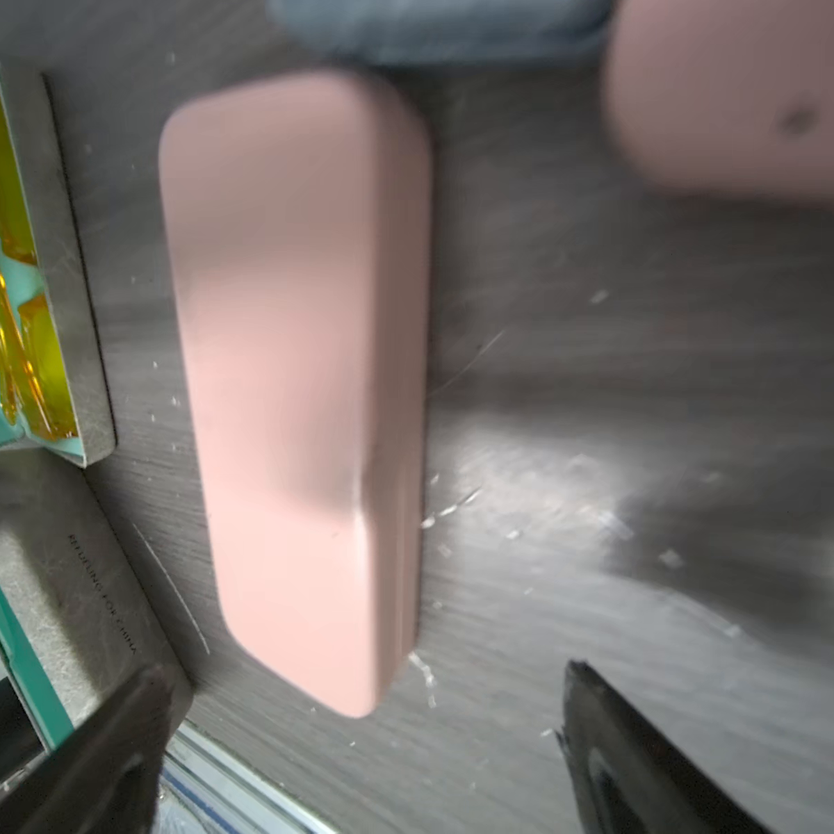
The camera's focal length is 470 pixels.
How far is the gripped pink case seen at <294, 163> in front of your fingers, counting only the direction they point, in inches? 1.9 inches.
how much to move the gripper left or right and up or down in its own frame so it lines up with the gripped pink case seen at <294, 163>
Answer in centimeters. Left 1.9 centimeters / up 8.9 centimeters.
